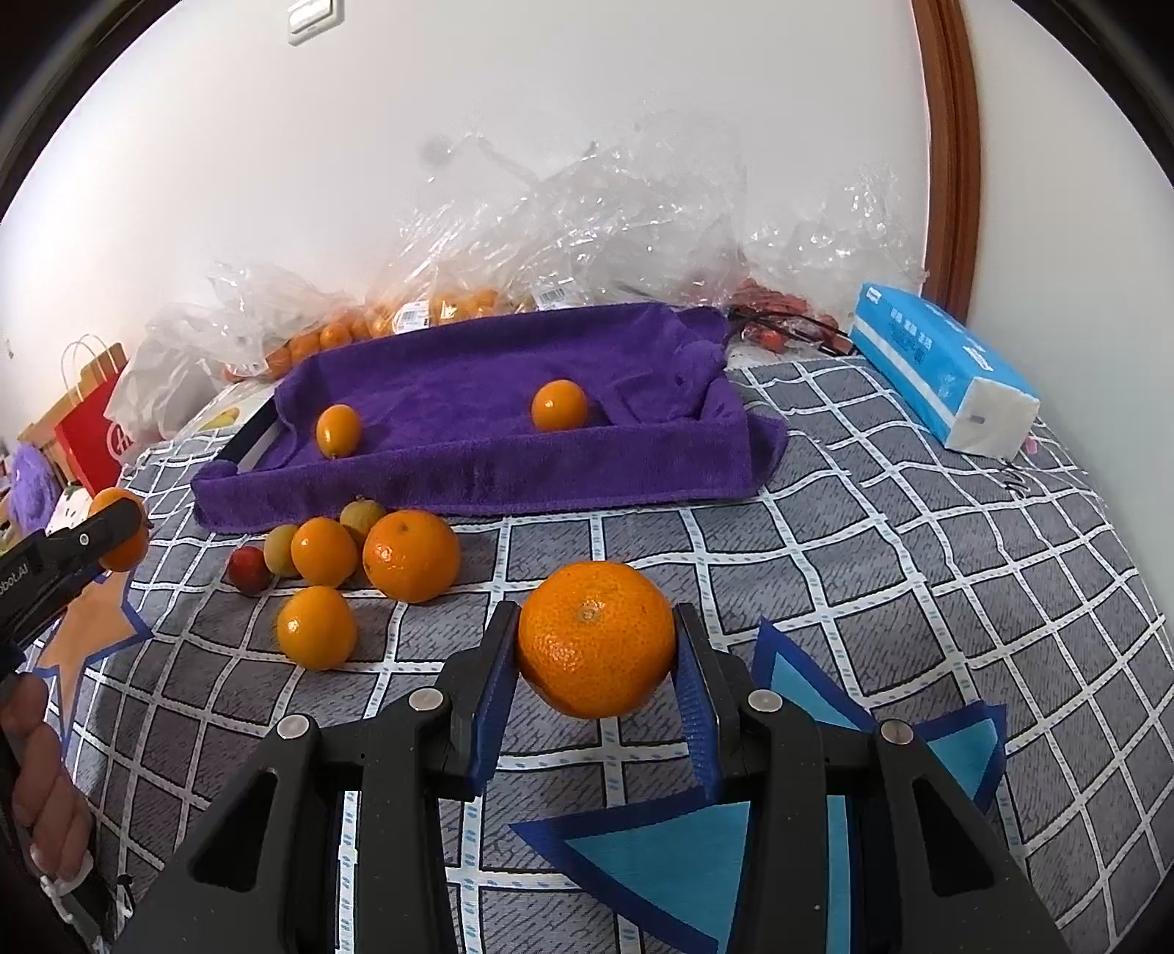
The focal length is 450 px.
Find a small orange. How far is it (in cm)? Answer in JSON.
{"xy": [596, 634], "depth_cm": 9.7}
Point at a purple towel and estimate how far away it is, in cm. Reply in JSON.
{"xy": [442, 398], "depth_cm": 31.1}
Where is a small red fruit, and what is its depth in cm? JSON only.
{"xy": [246, 574], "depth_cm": 17.3}
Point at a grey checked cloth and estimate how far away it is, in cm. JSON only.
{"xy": [935, 577], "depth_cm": 15.2}
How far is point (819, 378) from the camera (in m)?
0.289
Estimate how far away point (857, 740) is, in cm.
6.5
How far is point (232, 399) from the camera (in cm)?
40.5
